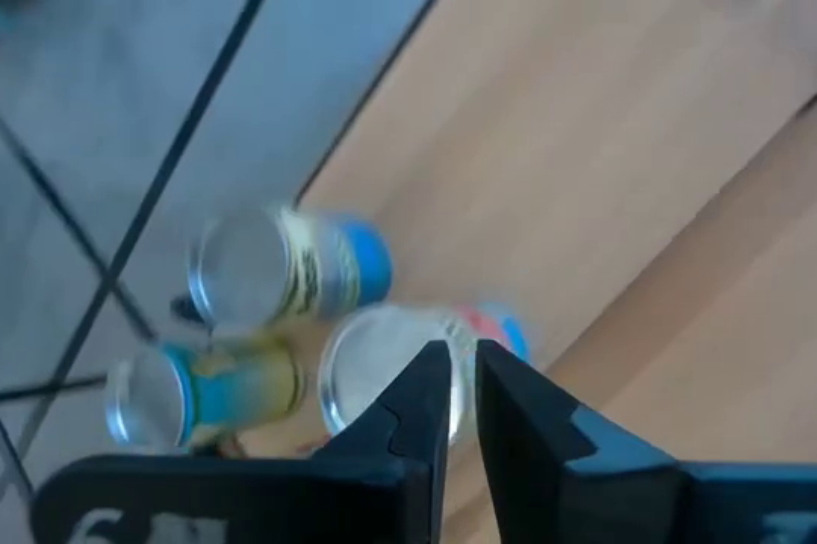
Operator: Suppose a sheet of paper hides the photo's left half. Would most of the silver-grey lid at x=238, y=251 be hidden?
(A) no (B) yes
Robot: B
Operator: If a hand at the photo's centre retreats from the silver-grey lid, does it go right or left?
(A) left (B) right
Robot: B
